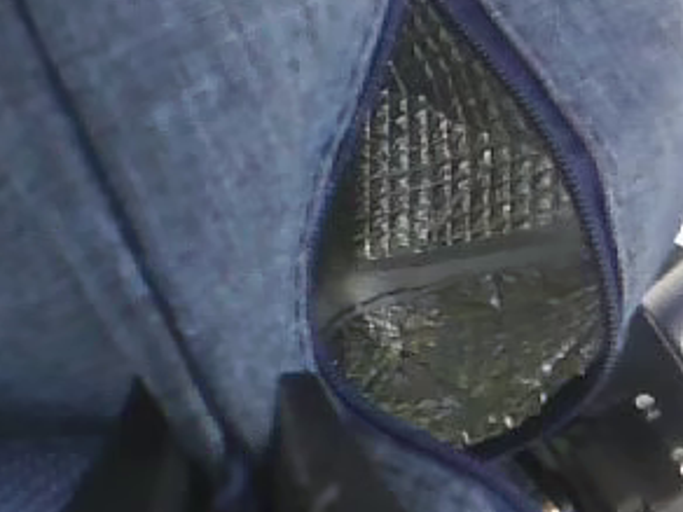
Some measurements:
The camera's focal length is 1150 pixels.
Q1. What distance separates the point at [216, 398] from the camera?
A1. I'd estimate 3.6 in.

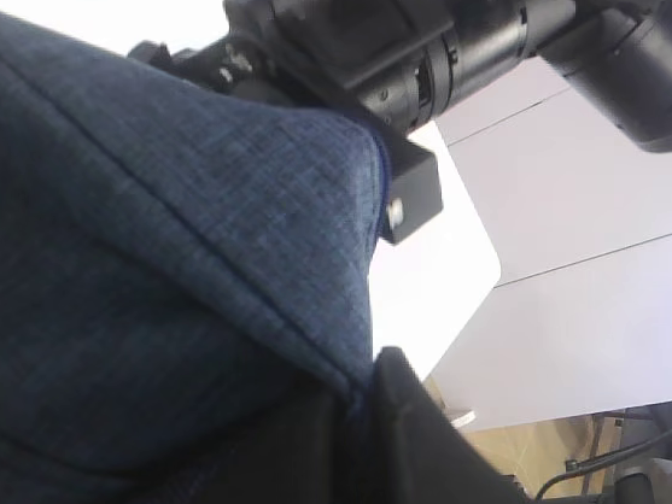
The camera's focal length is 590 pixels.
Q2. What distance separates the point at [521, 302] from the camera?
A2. I'd estimate 59.3 in.

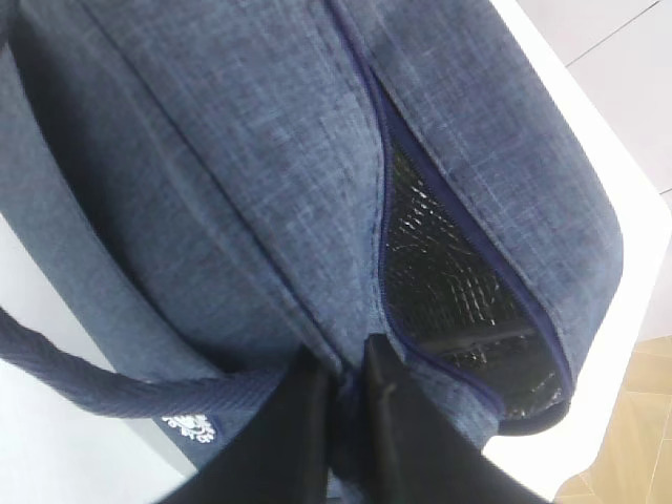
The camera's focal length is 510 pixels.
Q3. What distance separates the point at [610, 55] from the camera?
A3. I'd estimate 40.9 in.

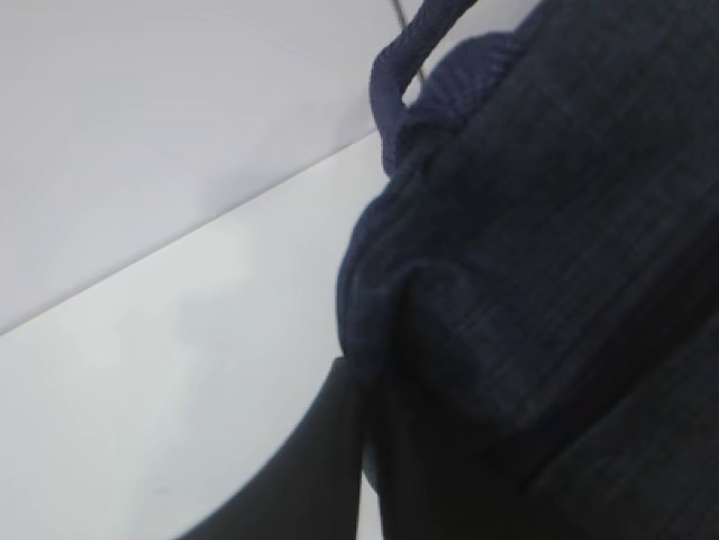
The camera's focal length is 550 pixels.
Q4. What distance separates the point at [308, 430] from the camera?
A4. I'd estimate 3.5 in.

